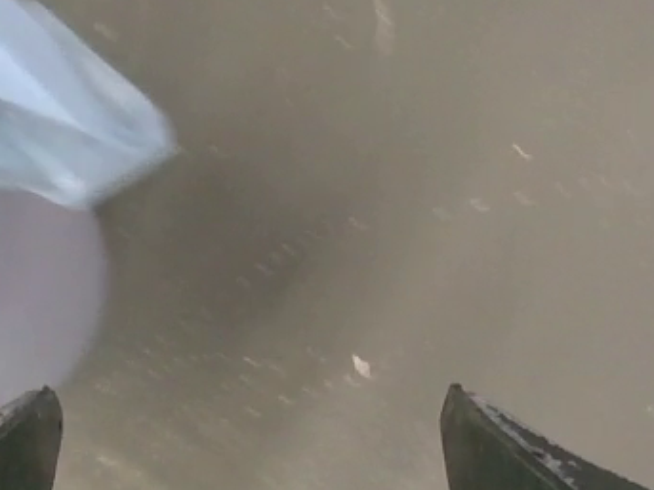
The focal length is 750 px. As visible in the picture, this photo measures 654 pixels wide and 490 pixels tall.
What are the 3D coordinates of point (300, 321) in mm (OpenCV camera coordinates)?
(-17, 47, 451)

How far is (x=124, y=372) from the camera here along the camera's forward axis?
444 mm

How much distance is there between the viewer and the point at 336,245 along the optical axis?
46.1 centimetres

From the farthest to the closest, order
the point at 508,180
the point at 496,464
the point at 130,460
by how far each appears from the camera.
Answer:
the point at 508,180, the point at 130,460, the point at 496,464

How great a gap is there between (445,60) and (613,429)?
24.6cm

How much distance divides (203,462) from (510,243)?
227mm

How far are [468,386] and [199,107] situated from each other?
0.786 ft

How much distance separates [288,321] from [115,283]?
11.0 centimetres

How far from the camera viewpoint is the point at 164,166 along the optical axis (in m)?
0.47

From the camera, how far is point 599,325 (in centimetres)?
45.3

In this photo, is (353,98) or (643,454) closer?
(643,454)

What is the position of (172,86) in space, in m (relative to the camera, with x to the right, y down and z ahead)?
(-0.099, -0.101, 0.482)

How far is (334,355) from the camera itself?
447 millimetres

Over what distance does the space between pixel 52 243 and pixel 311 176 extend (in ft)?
0.55

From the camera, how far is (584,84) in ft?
1.59

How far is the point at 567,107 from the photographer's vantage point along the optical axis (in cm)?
48.0

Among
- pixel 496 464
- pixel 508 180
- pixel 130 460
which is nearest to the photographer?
pixel 496 464

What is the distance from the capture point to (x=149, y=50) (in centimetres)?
48.7

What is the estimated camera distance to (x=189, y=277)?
0.46 meters

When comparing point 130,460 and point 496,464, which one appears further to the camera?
point 130,460

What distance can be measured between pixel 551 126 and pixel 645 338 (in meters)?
0.14

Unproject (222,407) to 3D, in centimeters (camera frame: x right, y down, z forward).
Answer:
(-6.3, 9.7, 44.0)

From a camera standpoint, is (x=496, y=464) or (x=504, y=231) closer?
(x=496, y=464)
